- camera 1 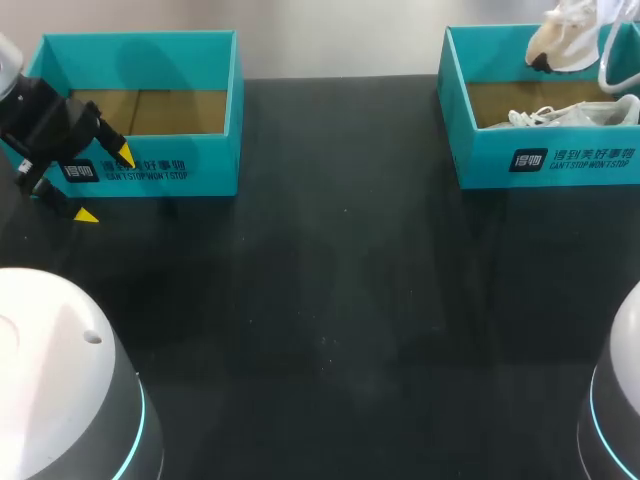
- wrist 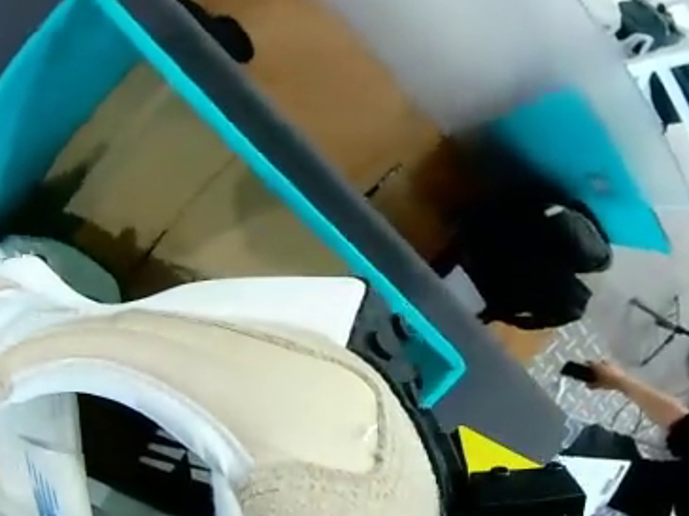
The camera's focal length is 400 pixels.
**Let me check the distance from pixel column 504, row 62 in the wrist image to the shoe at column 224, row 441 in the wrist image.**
0.791 m

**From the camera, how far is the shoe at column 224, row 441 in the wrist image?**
0.064 m

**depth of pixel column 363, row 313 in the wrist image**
0.117 m

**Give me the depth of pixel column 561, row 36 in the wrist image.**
0.481 m

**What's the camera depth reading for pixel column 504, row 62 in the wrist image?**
0.657 m

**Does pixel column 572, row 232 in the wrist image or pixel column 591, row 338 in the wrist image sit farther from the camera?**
pixel column 591, row 338 in the wrist image

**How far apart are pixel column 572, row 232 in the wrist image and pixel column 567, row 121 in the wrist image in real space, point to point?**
0.309 m

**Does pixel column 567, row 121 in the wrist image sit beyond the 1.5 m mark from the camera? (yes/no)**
no

